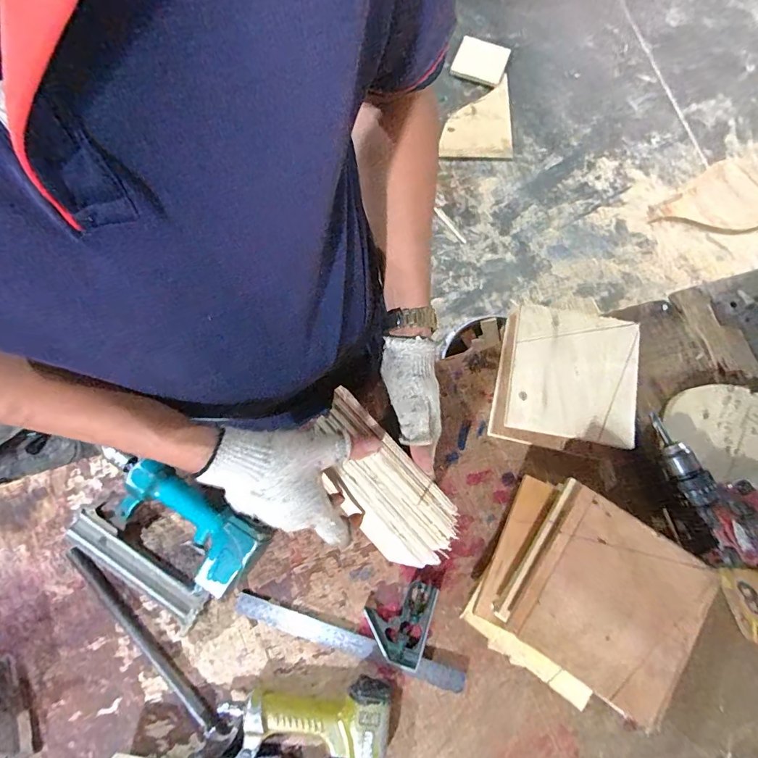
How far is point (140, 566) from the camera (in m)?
0.511
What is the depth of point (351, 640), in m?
0.538
